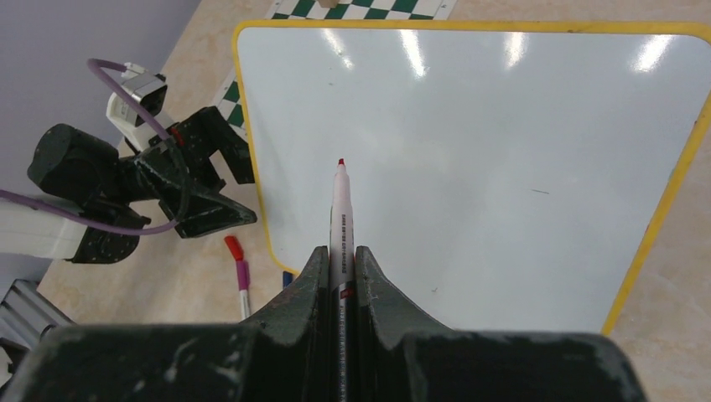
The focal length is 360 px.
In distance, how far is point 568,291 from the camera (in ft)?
0.93

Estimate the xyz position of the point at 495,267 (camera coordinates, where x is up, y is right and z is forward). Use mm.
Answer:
(-54, 117, 305)

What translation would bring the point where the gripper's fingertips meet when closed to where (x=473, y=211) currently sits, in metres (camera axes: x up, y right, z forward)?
(0.014, 0.098, 0.141)

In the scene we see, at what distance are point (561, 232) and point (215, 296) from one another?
430 mm

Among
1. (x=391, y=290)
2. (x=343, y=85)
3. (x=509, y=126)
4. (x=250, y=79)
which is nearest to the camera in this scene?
(x=391, y=290)

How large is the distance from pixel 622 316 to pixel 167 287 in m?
0.57

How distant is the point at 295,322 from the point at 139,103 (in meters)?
0.35

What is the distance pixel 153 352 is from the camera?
0.103ft

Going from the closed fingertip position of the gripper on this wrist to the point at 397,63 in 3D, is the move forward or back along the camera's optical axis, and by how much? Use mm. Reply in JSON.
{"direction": "forward", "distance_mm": 116}

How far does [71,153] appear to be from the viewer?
0.34 metres

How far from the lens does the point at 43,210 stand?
1.134 feet

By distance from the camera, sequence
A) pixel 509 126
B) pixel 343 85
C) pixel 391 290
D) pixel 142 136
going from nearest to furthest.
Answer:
pixel 391 290
pixel 509 126
pixel 343 85
pixel 142 136

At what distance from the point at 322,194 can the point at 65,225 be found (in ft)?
0.86

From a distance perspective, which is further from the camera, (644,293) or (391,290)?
(644,293)

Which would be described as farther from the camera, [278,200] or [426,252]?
[278,200]

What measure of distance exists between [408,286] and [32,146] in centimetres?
69.2

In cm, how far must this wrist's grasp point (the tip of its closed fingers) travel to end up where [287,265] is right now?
31.2

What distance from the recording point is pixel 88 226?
0.38m

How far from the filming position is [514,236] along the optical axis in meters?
0.28

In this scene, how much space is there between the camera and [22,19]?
56.9cm

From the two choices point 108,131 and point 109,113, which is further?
point 108,131

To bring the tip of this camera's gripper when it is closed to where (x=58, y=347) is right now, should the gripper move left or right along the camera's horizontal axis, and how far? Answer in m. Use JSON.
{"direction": "left", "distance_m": 0.023}

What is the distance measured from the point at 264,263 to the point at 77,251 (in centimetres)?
20.6

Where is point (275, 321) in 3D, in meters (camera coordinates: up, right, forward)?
(-0.023, -0.016, 0.071)

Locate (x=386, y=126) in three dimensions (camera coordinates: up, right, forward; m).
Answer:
(0.063, 0.025, 0.292)

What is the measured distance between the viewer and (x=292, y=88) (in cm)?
32.1

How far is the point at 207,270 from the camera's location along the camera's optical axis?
0.52m
